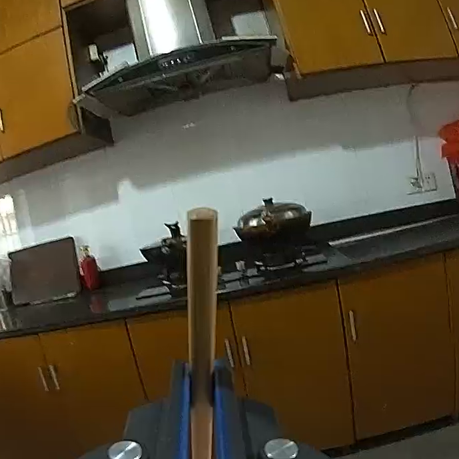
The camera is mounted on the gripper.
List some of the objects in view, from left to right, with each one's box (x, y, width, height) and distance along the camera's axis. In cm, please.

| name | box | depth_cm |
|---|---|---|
| wooden cabinet | [127, 303, 117, 98] | 144.3 |
| wooden cabinet | [230, 283, 124, 165] | 138.7 |
| wooden cabinet | [339, 255, 116, 185] | 132.5 |

